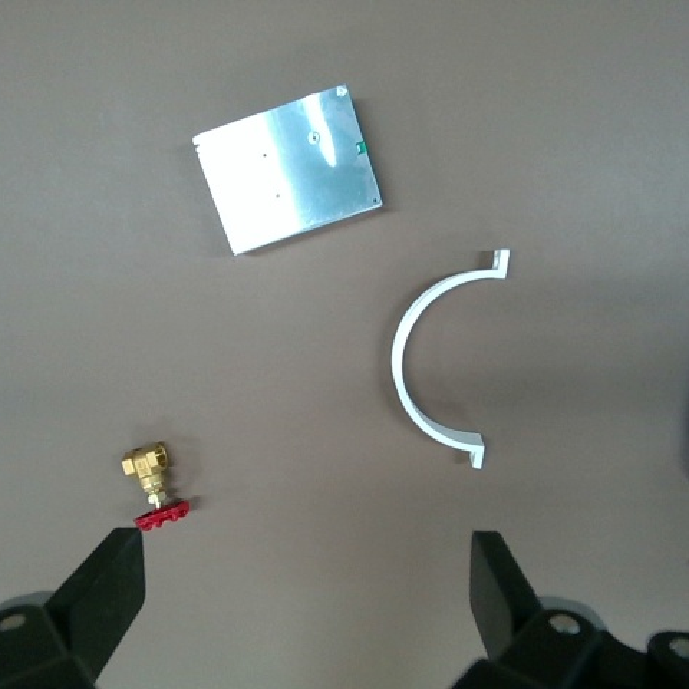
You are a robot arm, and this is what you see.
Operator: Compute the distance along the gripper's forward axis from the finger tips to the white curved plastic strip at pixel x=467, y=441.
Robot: 34.5 centimetres
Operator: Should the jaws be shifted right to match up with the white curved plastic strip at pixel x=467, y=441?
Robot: Yes
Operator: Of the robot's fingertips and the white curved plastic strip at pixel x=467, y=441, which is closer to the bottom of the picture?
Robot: The robot's fingertips
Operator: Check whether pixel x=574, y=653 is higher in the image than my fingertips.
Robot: No
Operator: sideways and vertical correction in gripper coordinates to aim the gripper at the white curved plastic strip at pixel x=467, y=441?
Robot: Right by 12.5 centimetres; down by 5.2 centimetres
